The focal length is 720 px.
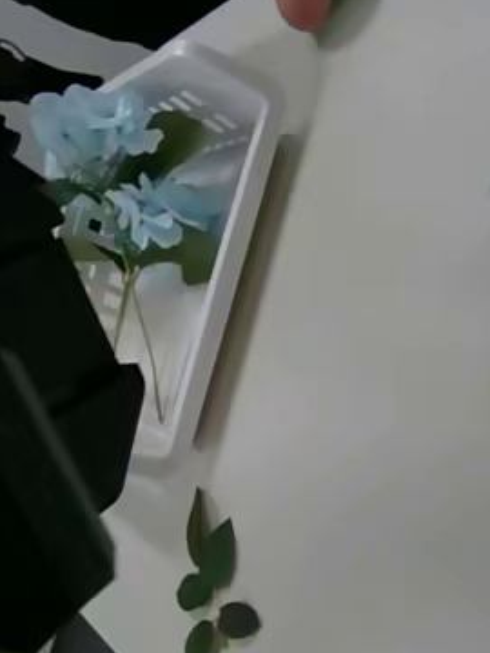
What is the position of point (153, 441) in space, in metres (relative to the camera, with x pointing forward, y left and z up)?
(0.697, 0.090, -0.114)

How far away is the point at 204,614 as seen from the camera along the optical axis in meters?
0.560

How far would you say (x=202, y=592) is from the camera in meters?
0.569

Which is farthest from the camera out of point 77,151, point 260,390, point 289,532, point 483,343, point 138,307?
point 138,307

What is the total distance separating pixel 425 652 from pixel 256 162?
1.346 ft

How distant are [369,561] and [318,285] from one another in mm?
222

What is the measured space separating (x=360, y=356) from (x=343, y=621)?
179mm

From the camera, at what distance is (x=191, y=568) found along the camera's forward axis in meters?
0.596

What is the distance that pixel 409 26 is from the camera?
1.857ft

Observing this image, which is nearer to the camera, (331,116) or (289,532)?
(289,532)

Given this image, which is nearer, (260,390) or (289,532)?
(289,532)

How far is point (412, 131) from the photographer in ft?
1.727

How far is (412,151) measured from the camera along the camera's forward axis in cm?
52.0

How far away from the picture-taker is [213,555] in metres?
0.572

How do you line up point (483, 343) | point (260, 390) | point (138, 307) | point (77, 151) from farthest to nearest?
point (138, 307)
point (77, 151)
point (260, 390)
point (483, 343)

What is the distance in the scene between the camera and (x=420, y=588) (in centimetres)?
39.5

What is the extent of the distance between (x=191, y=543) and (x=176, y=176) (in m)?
0.345

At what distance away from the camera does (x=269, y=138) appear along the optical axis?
628 mm

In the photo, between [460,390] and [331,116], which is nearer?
[460,390]

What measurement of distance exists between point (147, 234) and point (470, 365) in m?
0.351

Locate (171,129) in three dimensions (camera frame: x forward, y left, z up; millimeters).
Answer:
(675, 66, 176)

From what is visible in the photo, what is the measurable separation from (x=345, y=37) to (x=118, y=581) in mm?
548

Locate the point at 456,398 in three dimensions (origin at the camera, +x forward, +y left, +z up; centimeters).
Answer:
(41.9, -12.5, -4.3)
